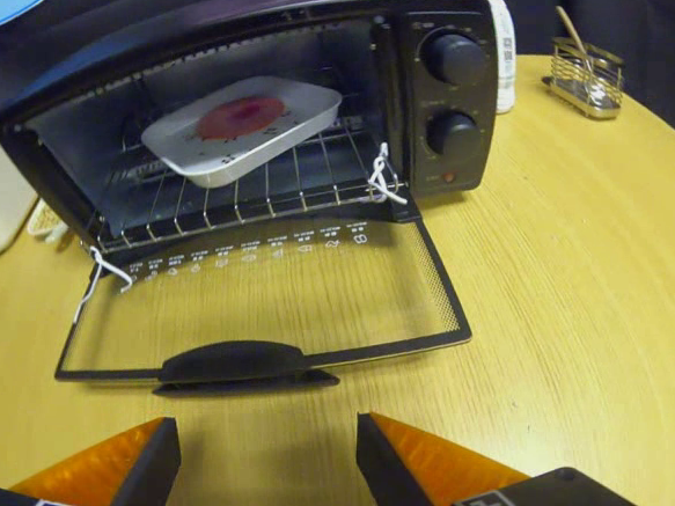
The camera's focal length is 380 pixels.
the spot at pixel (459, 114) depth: 225 mm.
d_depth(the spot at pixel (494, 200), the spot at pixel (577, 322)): 88 mm.
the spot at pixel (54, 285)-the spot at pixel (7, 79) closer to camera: The spot at pixel (54, 285).
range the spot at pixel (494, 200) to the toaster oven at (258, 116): 221 mm.
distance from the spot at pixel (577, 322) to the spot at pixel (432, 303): 108 mm.
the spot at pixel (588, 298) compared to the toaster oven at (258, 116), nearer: The spot at pixel (588, 298).
